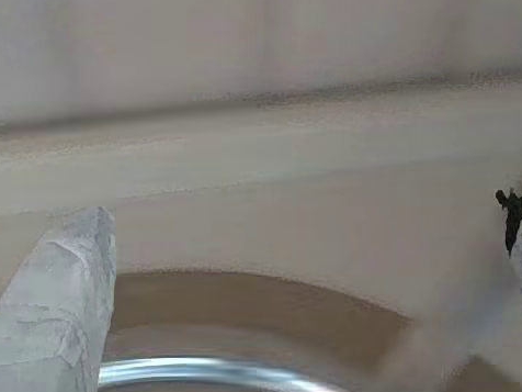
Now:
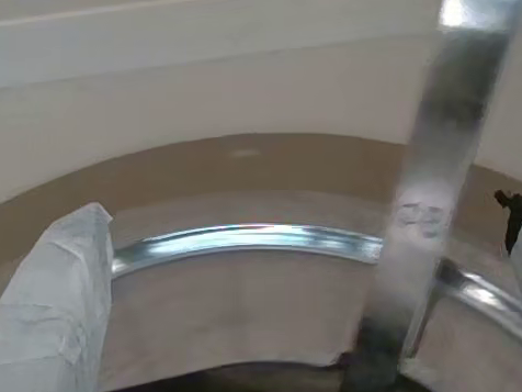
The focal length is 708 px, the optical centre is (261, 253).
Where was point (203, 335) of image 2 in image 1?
out of view
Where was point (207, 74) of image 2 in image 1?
[110, 213]
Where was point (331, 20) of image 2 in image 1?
[222, 166]
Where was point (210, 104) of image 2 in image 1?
[113, 243]
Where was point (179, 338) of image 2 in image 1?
out of view
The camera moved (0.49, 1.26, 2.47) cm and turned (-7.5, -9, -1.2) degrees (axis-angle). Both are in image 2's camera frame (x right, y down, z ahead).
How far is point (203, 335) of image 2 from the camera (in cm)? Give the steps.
Same point in image 1: out of view, so can't triangulate
Estimated depth: about 21.2 cm
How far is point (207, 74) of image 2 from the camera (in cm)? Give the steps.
Same point in image 1: (110, 213)
Lens distortion: small
Corrected for the turn = (110, 213) rotated by (7.5, 9, 1.2) degrees = (224, 118)
Parallax in y = 118 - 74 = 44 px
Pixels from centre = 118 - 253 = -135 px
Depth = (focal length * move down - pixels from centre * move ahead) / parallax = (708 * 1.26 - (-135) * 2.47) / 44 = (892.08 - (-333.45)) / 44 = 1225.53 / 44 = 27.9 cm
